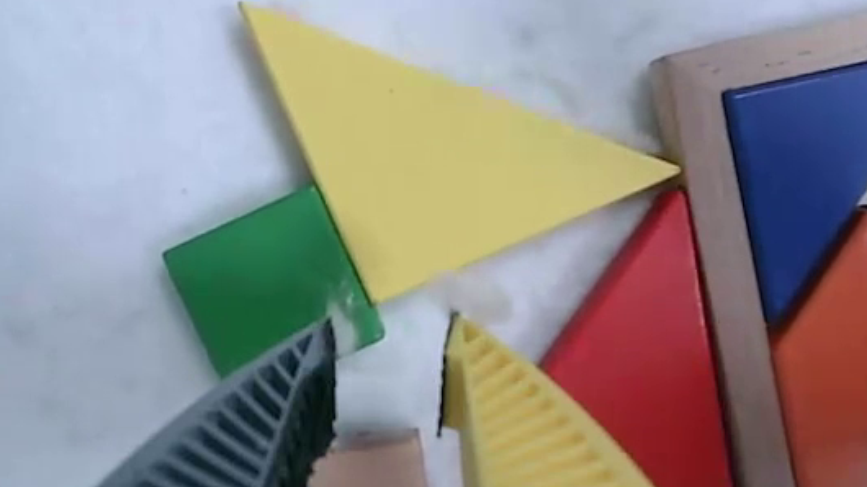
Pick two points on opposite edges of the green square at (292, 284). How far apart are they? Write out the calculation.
Real size ~ 3.6 cm
Edge pixels: (197, 329), (348, 259)
Size in pixels = sqrt((348 - 197)**2 + (329 - 259)**2) = 166 px
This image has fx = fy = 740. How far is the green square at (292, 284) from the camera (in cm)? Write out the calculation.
Depth = focal length * real size / size in pixels = 740 * 3.6 / 166 = 16.0 cm
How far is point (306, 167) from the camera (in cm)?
16.3
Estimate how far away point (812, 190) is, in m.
0.15
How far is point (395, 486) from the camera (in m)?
0.16
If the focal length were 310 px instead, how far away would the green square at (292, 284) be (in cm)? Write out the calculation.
Depth = focal length * real size / size in pixels = 310 * 3.6 / 166 = 6.7 cm
